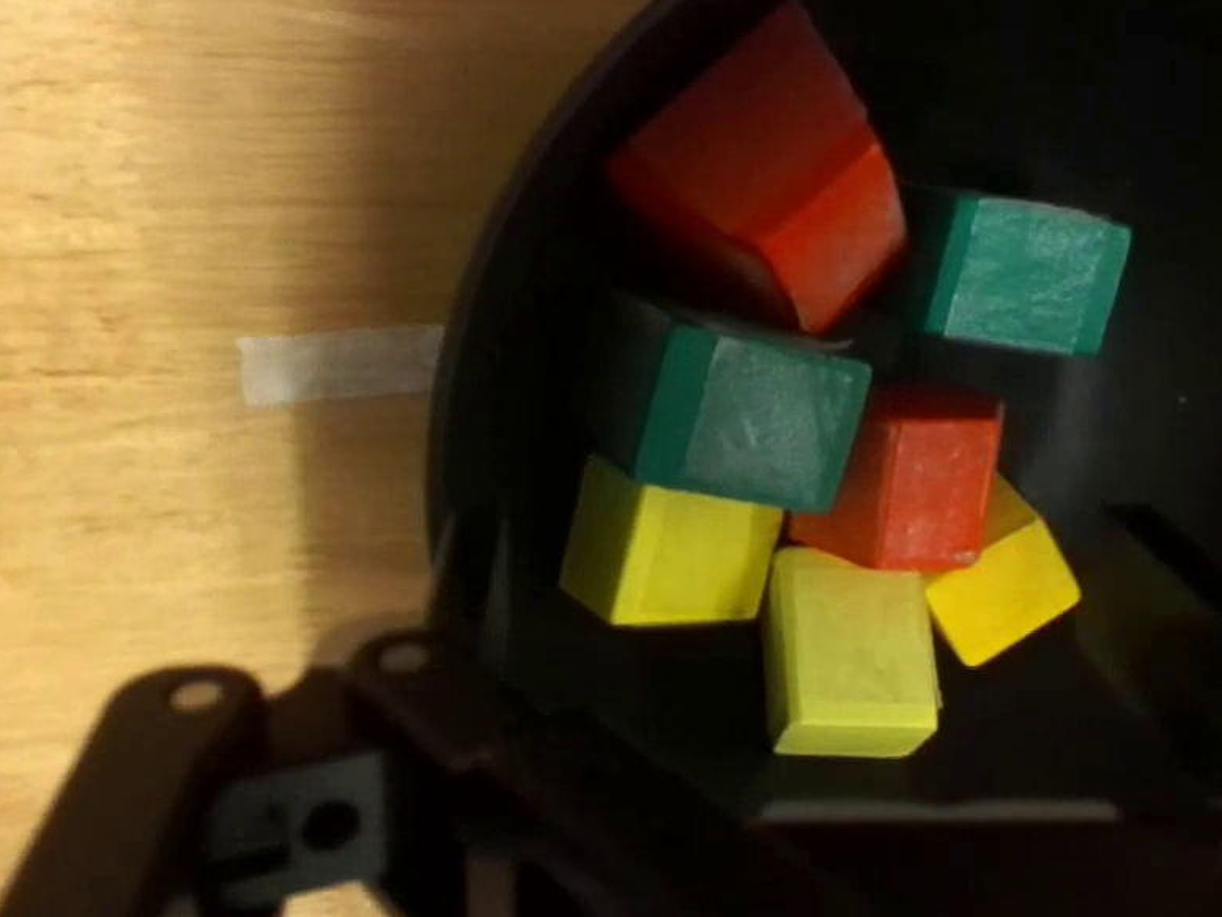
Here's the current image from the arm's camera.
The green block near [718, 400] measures 2.8 cm across.
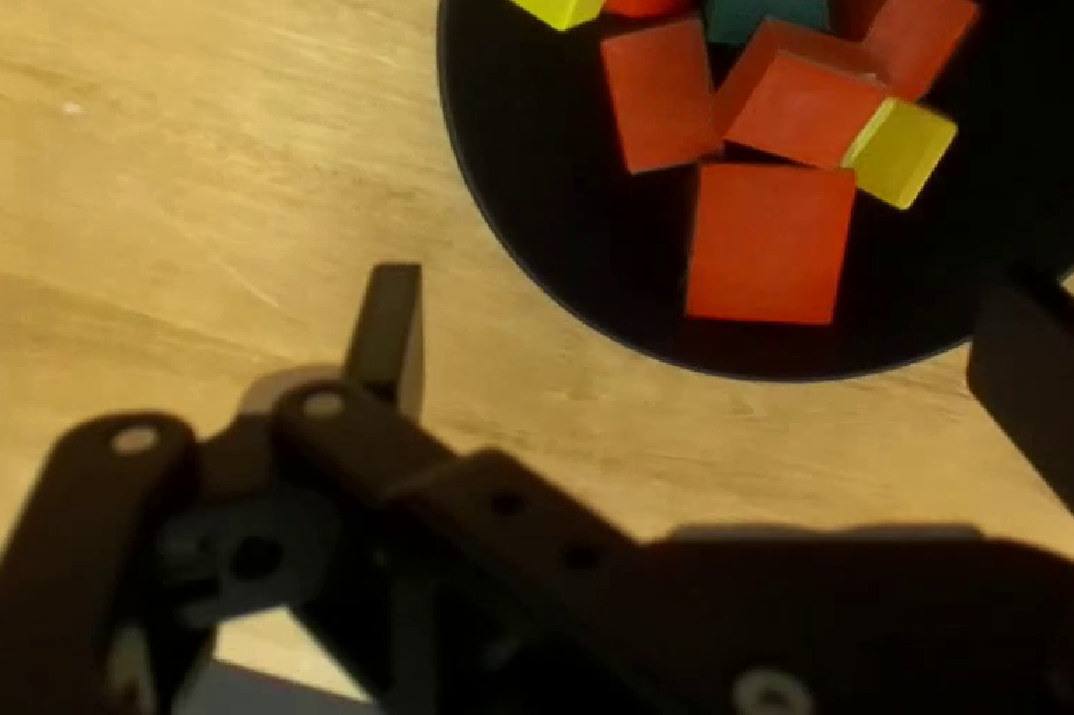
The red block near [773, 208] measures 4.0 cm across.
